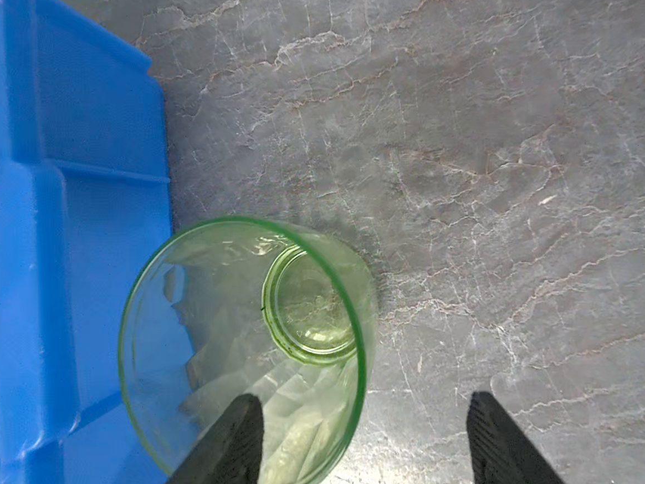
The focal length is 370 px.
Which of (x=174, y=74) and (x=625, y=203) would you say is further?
(x=174, y=74)

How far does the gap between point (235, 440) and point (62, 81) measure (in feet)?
0.498

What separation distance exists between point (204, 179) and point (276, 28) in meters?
0.092

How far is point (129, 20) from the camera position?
0.777 feet

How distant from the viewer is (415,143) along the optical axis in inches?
7.39

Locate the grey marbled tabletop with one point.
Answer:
(590, 121)

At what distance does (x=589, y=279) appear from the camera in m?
0.166

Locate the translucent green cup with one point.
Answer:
[245, 351]

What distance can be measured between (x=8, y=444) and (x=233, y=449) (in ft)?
0.341

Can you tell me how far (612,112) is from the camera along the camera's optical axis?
6.24 inches

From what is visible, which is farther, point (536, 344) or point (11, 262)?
point (536, 344)

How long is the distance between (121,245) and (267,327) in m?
0.081

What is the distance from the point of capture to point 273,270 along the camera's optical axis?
0.208 meters

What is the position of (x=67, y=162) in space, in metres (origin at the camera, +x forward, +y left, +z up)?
(0.156, 0.098, 0.030)

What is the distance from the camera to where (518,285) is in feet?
0.579

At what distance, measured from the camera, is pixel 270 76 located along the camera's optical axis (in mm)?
210

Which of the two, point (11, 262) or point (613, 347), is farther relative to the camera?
point (613, 347)

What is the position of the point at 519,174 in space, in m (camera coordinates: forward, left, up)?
(0.173, -0.098, 0.031)

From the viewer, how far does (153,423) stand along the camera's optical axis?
134 millimetres
